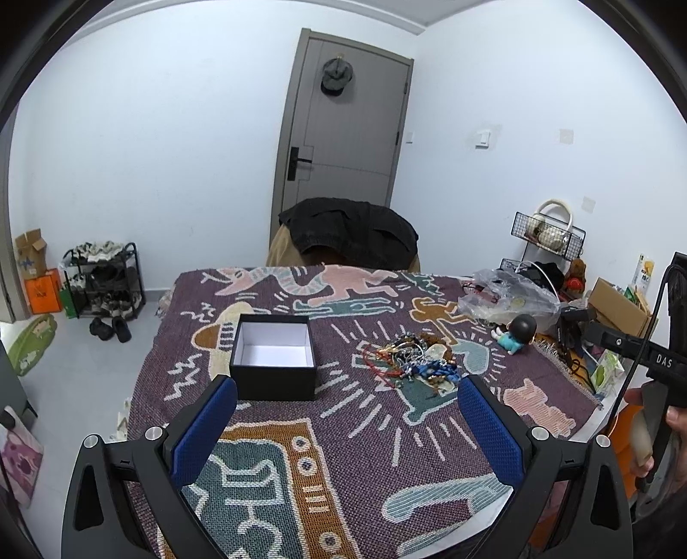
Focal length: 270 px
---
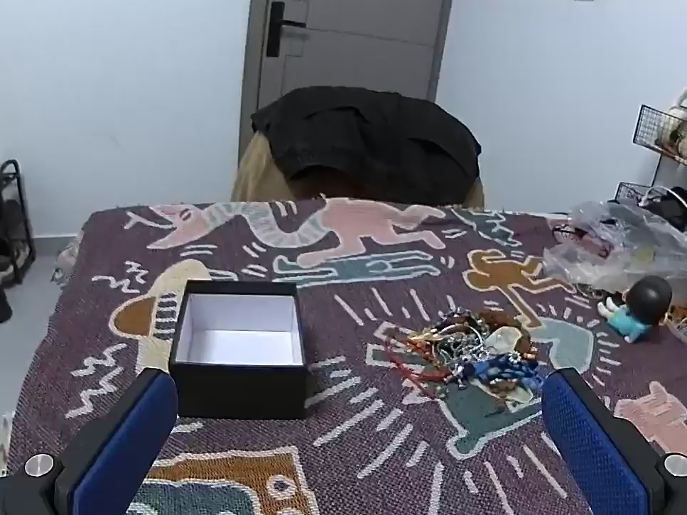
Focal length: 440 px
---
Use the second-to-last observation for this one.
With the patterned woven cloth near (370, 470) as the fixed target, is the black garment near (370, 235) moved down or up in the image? down
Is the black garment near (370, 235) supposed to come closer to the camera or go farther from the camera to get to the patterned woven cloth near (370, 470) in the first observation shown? closer
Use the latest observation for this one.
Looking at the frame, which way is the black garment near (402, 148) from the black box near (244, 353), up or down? up
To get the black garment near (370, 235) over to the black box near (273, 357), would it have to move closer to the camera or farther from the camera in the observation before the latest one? closer
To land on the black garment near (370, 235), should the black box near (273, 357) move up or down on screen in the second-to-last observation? up
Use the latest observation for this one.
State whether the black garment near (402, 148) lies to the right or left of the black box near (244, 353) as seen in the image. right
